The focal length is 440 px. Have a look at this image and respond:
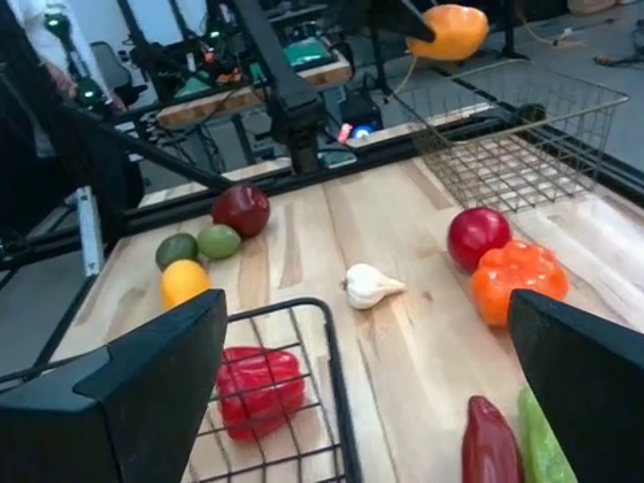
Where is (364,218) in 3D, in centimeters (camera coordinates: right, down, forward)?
(6.1, -3.4, 62.9)

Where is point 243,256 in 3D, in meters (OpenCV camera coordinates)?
(-0.110, 0.021, 0.620)

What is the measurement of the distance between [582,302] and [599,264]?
0.061m

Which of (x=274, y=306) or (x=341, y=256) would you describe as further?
(x=341, y=256)

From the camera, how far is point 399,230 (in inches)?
22.72

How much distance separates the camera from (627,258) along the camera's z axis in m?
0.427

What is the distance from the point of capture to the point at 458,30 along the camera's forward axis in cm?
47.9

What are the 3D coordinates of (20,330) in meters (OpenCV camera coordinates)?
(-1.517, 0.449, 2.230)

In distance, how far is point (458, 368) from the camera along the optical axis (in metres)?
0.369

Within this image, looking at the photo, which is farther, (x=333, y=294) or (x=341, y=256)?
(x=341, y=256)

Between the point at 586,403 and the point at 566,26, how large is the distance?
5.352 m

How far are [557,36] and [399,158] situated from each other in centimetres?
434.7

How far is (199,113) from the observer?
1.689 meters

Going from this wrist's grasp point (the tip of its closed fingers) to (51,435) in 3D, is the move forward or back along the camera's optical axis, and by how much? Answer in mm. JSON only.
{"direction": "back", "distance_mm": 58}

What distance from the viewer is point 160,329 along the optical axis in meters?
0.082

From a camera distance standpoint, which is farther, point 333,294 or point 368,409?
point 333,294

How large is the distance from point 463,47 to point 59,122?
590 millimetres

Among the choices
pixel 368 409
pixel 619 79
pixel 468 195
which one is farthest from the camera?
pixel 619 79

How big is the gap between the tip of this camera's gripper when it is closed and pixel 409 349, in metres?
0.310

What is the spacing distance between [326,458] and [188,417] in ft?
0.912

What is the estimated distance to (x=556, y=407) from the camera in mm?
88

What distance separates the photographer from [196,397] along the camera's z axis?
0.089 meters

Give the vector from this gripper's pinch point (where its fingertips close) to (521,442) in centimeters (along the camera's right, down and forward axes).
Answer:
(12.6, 12.3, 19.1)

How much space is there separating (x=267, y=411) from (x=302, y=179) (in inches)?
19.47

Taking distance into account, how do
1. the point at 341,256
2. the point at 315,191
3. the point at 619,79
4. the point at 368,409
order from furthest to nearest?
the point at 619,79, the point at 315,191, the point at 341,256, the point at 368,409

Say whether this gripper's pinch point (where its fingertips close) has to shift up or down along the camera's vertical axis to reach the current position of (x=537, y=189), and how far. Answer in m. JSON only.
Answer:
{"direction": "up", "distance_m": 0.087}

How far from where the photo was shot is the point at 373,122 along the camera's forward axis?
7.027 feet
